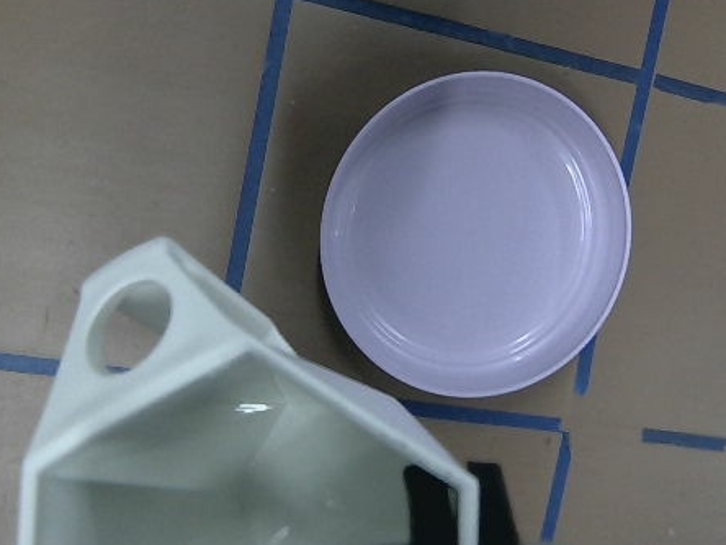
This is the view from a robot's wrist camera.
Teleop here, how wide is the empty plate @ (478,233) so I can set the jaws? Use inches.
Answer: 7.8
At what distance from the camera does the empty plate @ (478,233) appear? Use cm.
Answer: 47.8
